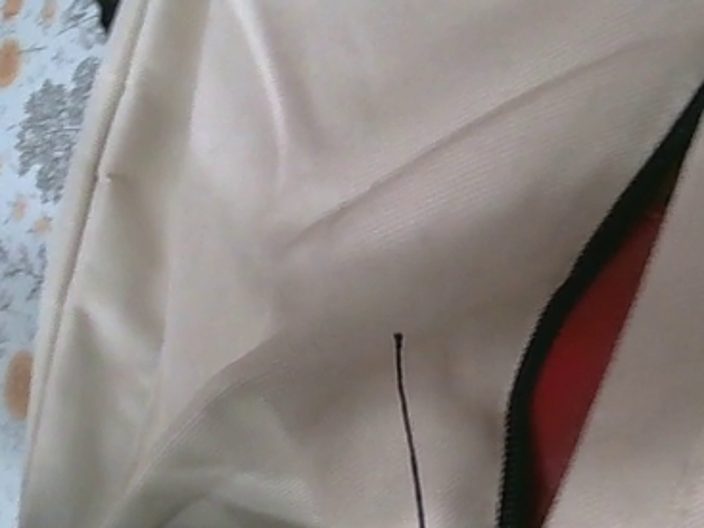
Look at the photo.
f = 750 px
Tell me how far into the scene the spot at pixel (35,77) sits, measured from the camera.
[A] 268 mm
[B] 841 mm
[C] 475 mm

[C] 475 mm

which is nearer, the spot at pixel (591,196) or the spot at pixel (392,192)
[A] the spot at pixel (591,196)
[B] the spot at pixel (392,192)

[A] the spot at pixel (591,196)

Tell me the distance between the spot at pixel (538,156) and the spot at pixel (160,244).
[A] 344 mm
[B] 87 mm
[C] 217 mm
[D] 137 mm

[D] 137 mm

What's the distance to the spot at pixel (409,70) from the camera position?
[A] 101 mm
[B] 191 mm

[B] 191 mm

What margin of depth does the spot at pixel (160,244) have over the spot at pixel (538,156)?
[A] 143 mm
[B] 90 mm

[B] 90 mm

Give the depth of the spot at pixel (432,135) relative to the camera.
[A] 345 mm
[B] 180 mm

[B] 180 mm

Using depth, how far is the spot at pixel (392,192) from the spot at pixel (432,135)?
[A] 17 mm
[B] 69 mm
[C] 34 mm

[A] 17 mm

